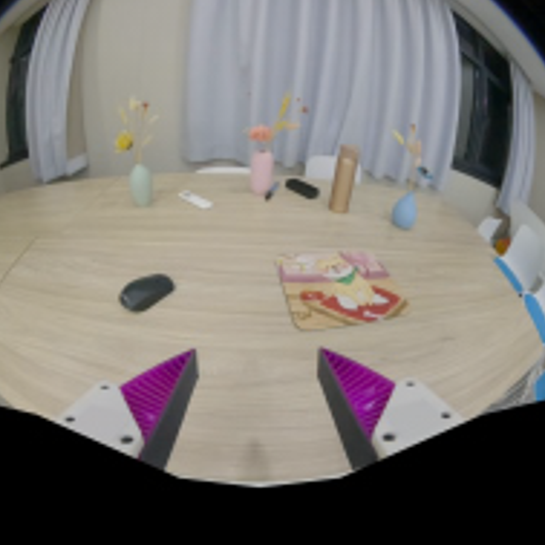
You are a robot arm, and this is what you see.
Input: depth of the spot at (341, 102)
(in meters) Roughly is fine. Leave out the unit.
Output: 1.11
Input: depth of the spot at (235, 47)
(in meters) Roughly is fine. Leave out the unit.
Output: 0.85
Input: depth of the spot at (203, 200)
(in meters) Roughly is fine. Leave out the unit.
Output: 0.72
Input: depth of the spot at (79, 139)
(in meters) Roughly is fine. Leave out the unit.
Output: 0.99
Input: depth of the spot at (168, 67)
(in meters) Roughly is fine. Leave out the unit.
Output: 0.89
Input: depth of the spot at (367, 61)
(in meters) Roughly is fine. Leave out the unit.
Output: 0.90
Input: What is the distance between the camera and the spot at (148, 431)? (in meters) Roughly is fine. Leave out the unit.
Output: 0.07
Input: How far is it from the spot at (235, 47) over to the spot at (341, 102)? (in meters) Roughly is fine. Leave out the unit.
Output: 0.64
